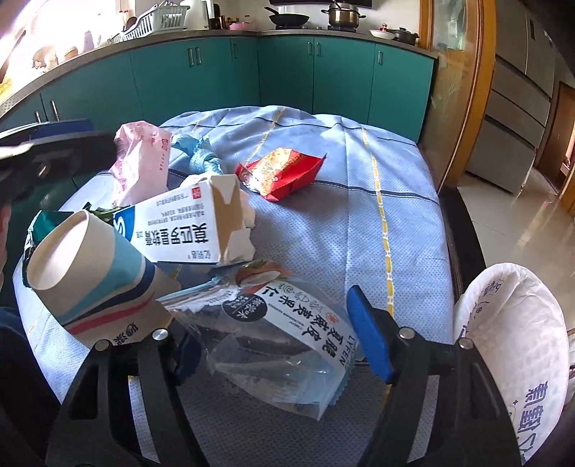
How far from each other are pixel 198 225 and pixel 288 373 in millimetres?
78

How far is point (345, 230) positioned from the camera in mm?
180

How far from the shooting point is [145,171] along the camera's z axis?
0.180 m

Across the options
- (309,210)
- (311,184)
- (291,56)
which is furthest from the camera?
(291,56)

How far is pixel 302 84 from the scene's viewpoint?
1.360m

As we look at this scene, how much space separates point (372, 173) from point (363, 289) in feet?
0.499

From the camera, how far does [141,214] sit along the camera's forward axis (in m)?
0.122

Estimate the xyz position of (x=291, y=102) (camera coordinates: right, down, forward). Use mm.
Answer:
(54, -1004, 1487)

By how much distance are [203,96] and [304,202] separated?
1089 millimetres

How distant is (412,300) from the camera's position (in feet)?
0.441

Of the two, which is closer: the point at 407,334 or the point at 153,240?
the point at 407,334

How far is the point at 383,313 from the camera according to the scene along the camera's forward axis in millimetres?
89

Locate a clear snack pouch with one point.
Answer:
[284, 337]

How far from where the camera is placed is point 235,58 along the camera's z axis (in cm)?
103.4

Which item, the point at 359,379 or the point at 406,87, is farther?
the point at 406,87

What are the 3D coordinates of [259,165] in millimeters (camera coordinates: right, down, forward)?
(-26, -70, 222)

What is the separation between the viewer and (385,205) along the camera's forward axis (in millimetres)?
202

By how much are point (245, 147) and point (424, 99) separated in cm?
156.2
